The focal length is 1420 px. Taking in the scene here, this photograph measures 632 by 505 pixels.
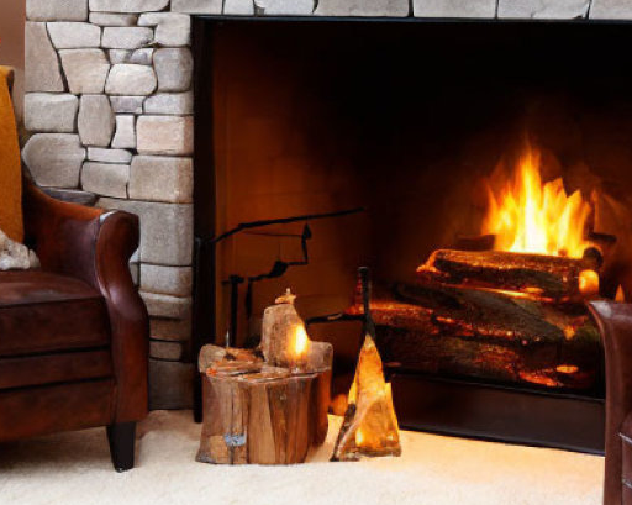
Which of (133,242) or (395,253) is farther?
(395,253)

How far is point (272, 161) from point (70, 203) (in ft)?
2.11

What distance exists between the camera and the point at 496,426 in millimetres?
3792

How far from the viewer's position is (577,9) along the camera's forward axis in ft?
11.2

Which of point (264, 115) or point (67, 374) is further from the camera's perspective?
point (264, 115)

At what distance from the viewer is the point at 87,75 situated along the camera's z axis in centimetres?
401

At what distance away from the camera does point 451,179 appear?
407cm

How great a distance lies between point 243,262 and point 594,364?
1.04 metres

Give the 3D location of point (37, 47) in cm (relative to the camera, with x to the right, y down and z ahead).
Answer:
(-80, -59, 406)

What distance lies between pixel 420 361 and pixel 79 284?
1088 mm

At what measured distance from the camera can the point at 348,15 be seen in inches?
145

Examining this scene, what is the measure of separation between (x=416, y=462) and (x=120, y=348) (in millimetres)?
781

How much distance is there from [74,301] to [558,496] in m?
1.20

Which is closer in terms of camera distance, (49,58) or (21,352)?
(21,352)

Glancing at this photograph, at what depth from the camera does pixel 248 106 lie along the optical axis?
408 cm

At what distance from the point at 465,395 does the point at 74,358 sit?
3.65 ft

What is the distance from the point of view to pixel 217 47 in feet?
12.9

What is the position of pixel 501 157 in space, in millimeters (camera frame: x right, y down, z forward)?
(521, -266, 3981)

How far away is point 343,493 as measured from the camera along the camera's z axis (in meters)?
3.29

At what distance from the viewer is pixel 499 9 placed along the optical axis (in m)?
3.50

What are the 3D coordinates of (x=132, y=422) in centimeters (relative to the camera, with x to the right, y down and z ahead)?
(-44, 41, 344)
